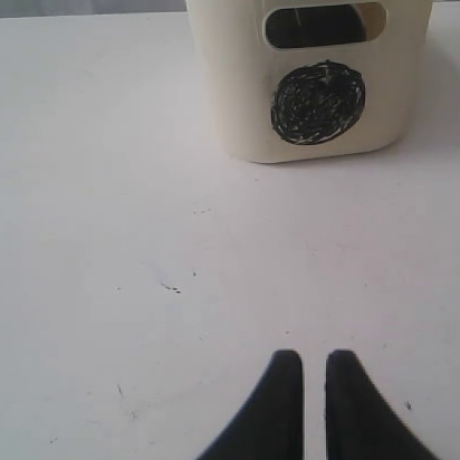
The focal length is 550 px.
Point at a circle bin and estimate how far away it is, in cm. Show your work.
Pixel: (312, 78)
Endpoints: (207, 81), (417, 81)
Apparent size = 417 - 207 = 210 px
Real size ≈ 14.7 cm
Depth = focal length * real size / apparent size = 550 * 14.7 / 210 = 38.5 cm
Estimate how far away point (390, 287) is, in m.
0.320
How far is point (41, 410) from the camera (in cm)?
25.9
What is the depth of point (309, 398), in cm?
26.5
